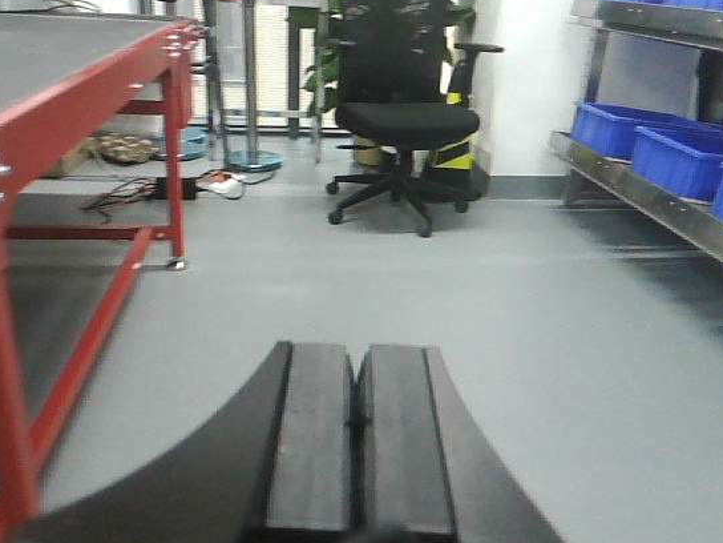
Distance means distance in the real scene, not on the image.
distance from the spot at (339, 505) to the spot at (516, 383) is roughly 1.71m
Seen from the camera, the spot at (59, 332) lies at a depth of 1.85m.
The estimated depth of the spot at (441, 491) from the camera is 0.09m.
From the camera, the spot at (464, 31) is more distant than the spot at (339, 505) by 3.29m.
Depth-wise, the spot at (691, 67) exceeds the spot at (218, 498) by 2.86m.
